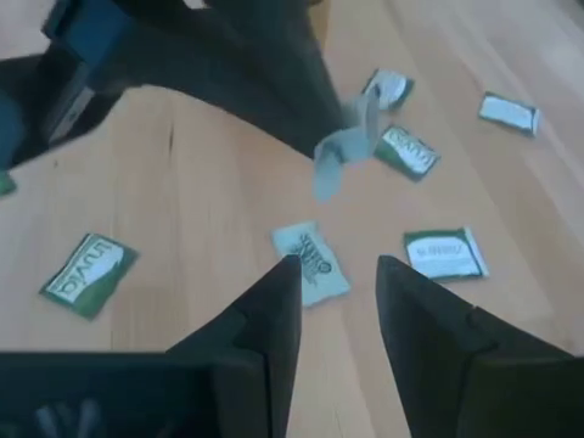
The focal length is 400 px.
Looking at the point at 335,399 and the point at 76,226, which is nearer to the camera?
the point at 335,399

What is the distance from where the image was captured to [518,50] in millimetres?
413

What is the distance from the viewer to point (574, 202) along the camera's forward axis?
30.7 centimetres

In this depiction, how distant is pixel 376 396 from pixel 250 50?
0.641 feet

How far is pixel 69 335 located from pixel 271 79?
207 millimetres

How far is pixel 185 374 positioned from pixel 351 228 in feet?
0.848

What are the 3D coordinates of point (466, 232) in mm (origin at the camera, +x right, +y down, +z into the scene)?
(129, 10, 288)

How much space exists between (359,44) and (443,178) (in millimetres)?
182

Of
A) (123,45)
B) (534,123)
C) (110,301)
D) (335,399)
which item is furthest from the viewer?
(534,123)

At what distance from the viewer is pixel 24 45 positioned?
388 mm

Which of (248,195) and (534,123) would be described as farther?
(534,123)

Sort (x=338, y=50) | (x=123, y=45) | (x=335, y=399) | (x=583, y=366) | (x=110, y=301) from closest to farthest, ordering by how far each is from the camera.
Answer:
1. (x=583, y=366)
2. (x=123, y=45)
3. (x=335, y=399)
4. (x=110, y=301)
5. (x=338, y=50)

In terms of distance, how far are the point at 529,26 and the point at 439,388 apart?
50.9cm

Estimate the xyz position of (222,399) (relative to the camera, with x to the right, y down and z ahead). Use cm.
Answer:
(-0.7, 1.9, 4.1)

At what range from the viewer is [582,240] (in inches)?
11.34

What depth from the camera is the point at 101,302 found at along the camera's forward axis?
25.2cm

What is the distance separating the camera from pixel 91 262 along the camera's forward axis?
0.266 metres

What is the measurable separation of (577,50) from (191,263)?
457 mm

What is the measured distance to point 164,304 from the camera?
253 millimetres

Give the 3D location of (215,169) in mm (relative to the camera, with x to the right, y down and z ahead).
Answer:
(-59, -39, 313)

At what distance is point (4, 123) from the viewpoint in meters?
0.131

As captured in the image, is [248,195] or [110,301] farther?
[248,195]

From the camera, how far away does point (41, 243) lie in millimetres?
273
